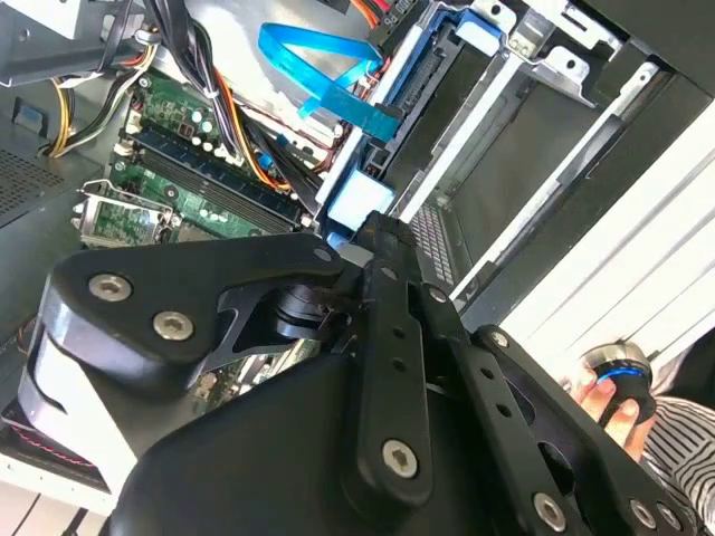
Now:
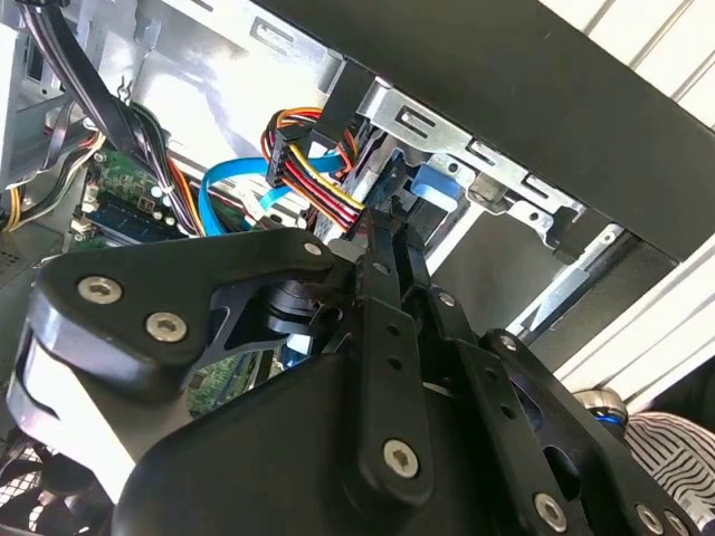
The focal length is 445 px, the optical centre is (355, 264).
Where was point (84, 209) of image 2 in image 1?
[128, 130]
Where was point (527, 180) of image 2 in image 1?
[567, 11]
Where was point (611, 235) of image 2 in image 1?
[646, 74]
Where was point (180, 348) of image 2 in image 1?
on the gripper
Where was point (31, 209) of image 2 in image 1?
[77, 134]
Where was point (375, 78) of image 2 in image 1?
out of view
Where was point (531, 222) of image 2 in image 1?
[567, 71]
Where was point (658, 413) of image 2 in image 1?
[679, 399]
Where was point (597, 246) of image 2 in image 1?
[632, 87]
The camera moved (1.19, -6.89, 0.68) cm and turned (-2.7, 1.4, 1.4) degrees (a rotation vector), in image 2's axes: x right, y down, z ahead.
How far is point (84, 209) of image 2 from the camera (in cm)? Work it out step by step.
Match in image 1: (128, 130)
Lens distortion: small
With the camera's turn undone = (128, 130) rotated by (2.7, -1.4, -1.4) degrees = (107, 111)
Parallax in y = 111 - 209 = -98 px
Pixels from centre = 111 - 264 = -153 px
Depth = (focal length · move down - pixels from centre · move ahead) / parallax = (445 · (-6.89) - (-153) · 0.68) / (-98) = (-3066.05 - (-104.04)) / (-98) = -2962.01 / (-98) = 30.2 cm
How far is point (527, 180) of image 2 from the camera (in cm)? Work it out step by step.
Match in image 1: (567, 11)
Lens distortion: small
With the camera's turn undone = (567, 11) rotated by (2.7, -1.4, -1.4) degrees = (553, -20)
Parallax in y = -20 - 180 = -200 px
Pixels from centre = -20 - 264 = -284 px
Depth = (focal length · move down - pixels from centre · move ahead) / parallax = (445 · (-6.89) - (-284) · 0.68) / (-200) = (-3066.05 - (-193.12)) / (-200) = -2872.93 / (-200) = 14.4 cm
